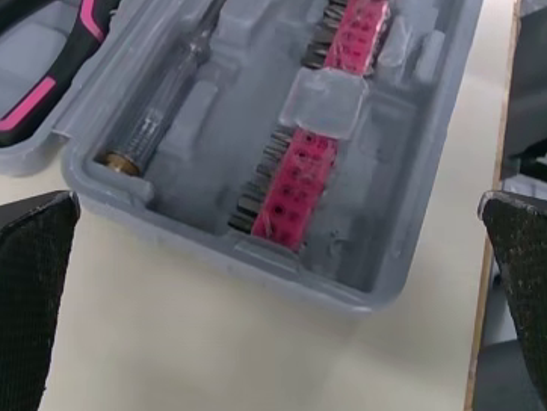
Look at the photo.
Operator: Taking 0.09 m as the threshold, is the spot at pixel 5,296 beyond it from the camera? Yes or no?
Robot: no
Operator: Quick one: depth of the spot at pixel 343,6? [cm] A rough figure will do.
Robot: Roughly 25 cm from the viewpoint.
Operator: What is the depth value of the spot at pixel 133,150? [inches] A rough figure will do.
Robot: The spot at pixel 133,150 sits about 8 in away.
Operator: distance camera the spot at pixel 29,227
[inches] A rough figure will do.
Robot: Estimated at 3 in.
